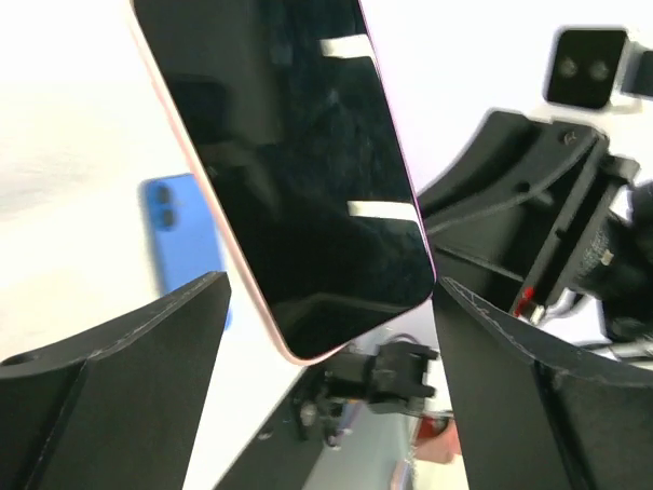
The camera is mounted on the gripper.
Q: Should you shift left or right to be lined up with the blue phone near (x=180, y=220)?
A: Left.
Q: How far forward of the tool tip is the blue phone near (x=180, y=220), along the tool axis?
A: Approx. 14.2 cm.
